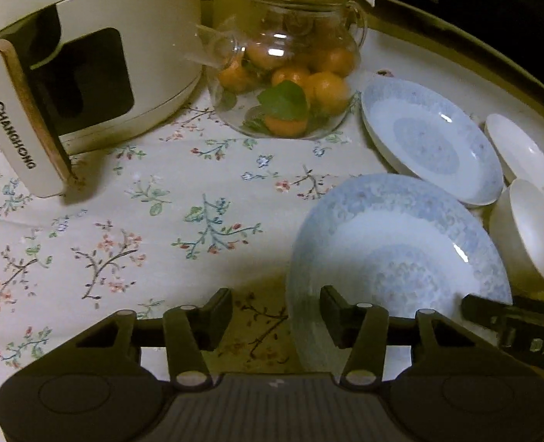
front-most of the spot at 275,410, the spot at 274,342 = spot at 275,410
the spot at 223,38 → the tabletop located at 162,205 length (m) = 0.13
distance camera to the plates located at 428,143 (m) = 0.27
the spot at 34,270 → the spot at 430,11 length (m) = 0.45
